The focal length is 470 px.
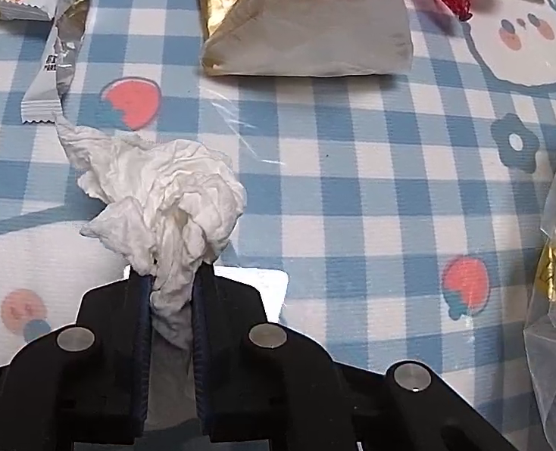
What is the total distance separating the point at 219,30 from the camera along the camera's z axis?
15.3 cm

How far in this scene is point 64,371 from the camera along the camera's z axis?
6.7 cm

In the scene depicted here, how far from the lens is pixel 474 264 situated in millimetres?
171

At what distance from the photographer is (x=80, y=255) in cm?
14.2

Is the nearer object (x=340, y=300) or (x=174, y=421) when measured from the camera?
(x=174, y=421)

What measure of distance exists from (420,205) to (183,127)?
0.094 meters

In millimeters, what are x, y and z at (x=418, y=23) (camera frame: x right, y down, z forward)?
(71, -91, 201)

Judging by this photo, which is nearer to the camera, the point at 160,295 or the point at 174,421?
the point at 160,295

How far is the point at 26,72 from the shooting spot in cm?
15.4

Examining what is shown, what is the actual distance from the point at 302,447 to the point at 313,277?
9.8cm

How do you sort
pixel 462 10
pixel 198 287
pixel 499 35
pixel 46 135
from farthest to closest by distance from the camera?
pixel 499 35 → pixel 462 10 → pixel 46 135 → pixel 198 287

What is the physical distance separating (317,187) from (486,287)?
79mm

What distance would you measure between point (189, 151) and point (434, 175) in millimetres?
100

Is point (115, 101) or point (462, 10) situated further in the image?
point (462, 10)

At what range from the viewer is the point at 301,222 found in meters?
0.161

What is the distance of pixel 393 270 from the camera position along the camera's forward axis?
0.163 m

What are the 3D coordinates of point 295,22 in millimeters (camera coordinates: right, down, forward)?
(8, -63, 138)

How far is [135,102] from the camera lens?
0.160 meters

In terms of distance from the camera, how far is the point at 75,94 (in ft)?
0.513

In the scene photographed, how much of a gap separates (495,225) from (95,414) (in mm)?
165

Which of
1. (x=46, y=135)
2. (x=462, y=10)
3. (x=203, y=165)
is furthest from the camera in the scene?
(x=462, y=10)

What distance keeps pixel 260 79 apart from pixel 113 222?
0.096 m

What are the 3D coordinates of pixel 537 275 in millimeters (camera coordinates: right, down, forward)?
(101, 23, 160)
